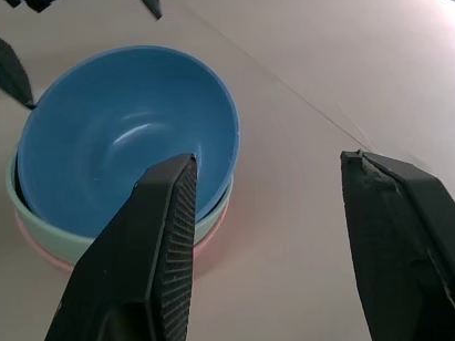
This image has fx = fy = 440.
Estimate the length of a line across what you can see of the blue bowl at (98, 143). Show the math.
True span ~ 12.8 cm
Edge pixels: (17, 157), (238, 121)
Apparent span = sqrt((238 - 17)**2 + (157 - 121)**2) = 224 px
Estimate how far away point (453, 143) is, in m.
0.408
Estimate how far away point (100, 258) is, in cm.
6.4
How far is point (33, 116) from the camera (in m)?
0.259
